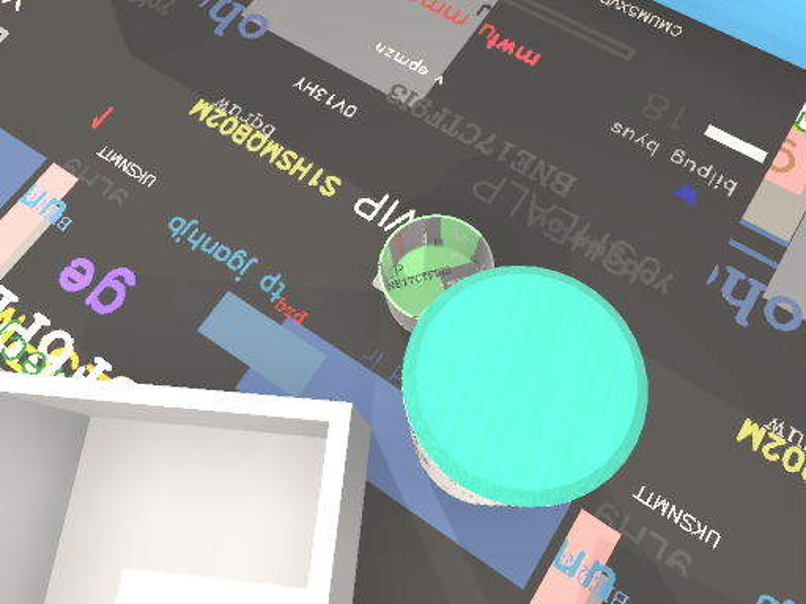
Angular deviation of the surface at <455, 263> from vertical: 89 degrees
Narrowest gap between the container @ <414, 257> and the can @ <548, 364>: 11 mm
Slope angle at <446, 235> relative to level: 87 degrees
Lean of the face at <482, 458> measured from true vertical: 90 degrees
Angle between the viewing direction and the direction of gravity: 18 degrees
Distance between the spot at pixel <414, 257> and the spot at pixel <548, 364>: 149 mm
